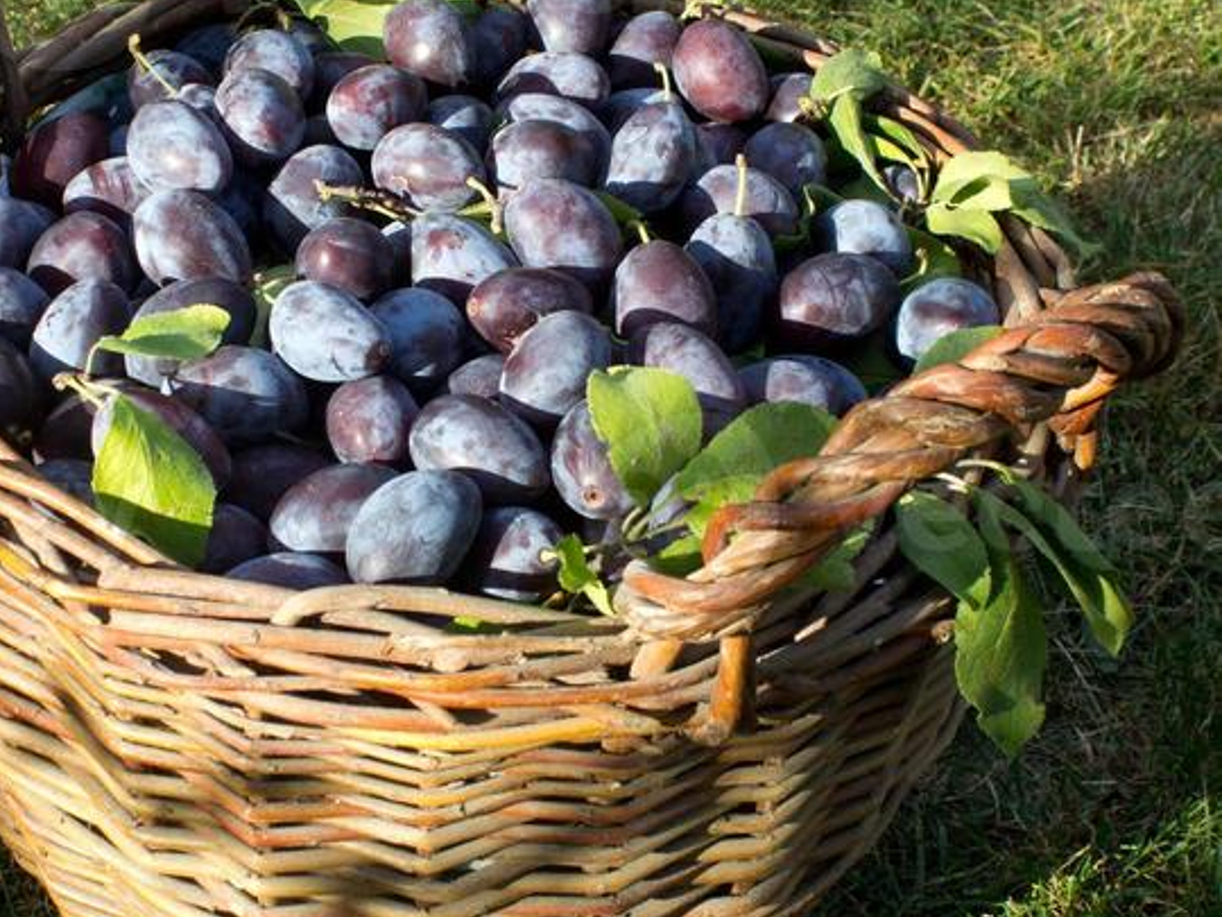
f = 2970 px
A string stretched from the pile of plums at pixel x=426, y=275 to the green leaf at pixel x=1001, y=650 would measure 9.6 inches.
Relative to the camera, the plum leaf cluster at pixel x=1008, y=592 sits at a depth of 33.9 inches.
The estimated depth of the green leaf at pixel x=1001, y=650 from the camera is 33.9 inches.
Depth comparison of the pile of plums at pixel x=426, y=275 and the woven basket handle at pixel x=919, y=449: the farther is the pile of plums.
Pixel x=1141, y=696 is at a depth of 47.2 inches.
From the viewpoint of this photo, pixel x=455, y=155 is 40.1 inches away.
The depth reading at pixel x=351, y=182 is 40.5 inches.
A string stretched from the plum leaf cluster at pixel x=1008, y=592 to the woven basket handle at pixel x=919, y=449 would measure 4.6 inches.
